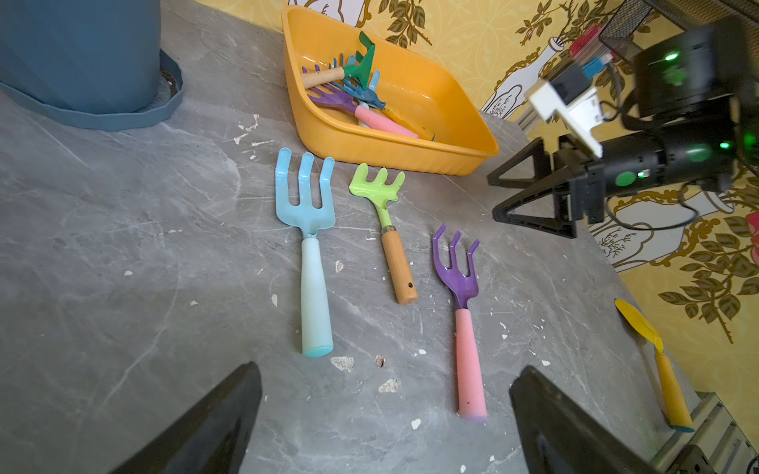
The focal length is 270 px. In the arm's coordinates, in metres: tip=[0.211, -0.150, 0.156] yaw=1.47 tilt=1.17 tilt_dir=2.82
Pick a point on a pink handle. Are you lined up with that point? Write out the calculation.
Pink handle: pixel (472, 410)
Going straight down, the gripper lands at: (292, 413)
Offset right in the picture ~ 0.160 m
Offset up in the picture ~ 0.005 m
Picture right, in the arm's axes = (cos(yaw), sin(yaw)) = (cos(1.47), sin(1.47)) = (0.101, 0.995)
Picture up, in the arm's axes = (-sin(yaw), cos(yaw)) = (-0.995, 0.101)
Move = offset right * picture right + offset up * picture up = 0.160 * (0.101, 0.995) + 0.005 * (-0.995, 0.101) = (0.011, 0.160) m
Goal = tip + move = (0.211, -0.150) + (0.011, 0.160) = (0.222, 0.010) m
Length of the move = sqrt(0.011**2 + 0.160**2) = 0.160 m
Lined up (within 0.02 m)? 0.160 >= 0.02, so no
